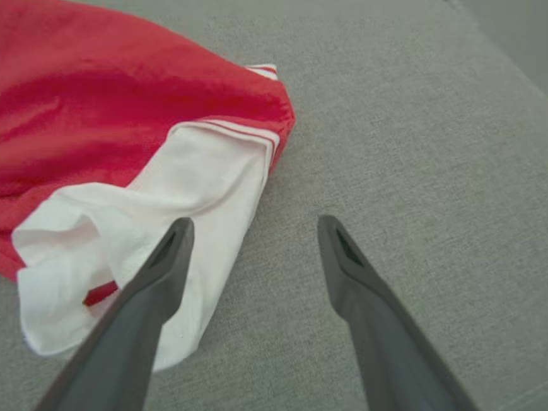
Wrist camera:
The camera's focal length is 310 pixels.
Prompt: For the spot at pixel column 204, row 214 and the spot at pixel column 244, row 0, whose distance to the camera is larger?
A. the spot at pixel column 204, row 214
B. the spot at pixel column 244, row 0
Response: B

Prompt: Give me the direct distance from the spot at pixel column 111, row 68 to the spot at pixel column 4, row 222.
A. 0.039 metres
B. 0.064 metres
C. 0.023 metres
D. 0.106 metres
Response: D

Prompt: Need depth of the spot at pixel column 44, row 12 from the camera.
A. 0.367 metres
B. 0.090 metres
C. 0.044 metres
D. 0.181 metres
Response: D

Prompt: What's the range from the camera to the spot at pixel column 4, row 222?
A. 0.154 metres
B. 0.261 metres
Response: A

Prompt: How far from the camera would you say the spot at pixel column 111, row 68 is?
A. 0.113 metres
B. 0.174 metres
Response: B

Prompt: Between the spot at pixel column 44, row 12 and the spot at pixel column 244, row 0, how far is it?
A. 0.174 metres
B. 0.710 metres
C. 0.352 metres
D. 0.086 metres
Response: A

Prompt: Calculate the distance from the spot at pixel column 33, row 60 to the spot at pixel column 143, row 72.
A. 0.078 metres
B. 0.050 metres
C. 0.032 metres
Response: A

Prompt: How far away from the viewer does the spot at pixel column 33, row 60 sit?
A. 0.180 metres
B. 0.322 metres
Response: A

